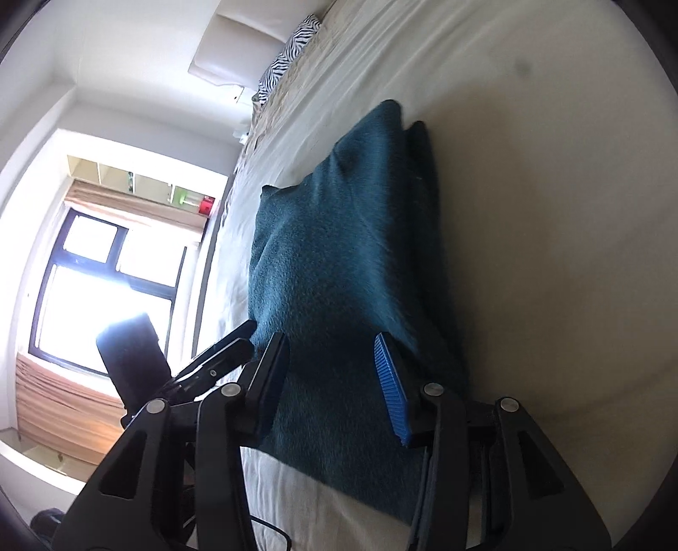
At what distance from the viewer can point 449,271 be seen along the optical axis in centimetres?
12.2

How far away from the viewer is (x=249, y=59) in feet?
3.89

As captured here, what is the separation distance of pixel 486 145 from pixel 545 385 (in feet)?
0.40

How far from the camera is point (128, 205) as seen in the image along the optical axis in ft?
6.79

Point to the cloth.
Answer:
(339,254)

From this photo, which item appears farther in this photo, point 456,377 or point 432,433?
point 456,377

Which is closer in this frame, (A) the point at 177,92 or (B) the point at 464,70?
(B) the point at 464,70

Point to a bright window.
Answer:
(106, 271)

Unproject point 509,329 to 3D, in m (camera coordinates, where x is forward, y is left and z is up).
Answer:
(0.088, -0.072, -0.022)

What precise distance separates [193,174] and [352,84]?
2.15m

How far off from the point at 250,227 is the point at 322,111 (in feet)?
0.88

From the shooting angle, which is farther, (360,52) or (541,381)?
(360,52)

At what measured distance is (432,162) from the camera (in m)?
0.14

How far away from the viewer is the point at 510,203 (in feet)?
0.33

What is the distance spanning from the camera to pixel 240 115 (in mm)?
1811

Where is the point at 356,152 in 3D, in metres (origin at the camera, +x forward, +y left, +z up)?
(0.181, -0.017, 0.091)

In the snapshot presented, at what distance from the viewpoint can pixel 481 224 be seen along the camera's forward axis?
11.2cm

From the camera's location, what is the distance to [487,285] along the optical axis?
10.2 cm

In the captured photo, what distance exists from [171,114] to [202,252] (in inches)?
52.53
